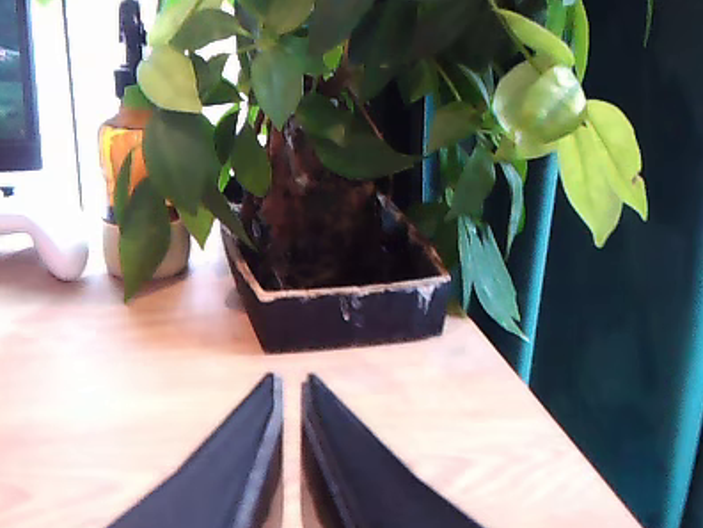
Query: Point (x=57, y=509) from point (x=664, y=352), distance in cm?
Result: The distance is about 49.8 centimetres.
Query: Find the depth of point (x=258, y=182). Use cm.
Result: Looks like 47.6 centimetres.
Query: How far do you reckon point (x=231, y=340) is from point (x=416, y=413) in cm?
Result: I get 12.6 centimetres.
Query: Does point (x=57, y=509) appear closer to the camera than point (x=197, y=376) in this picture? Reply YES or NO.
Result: YES.
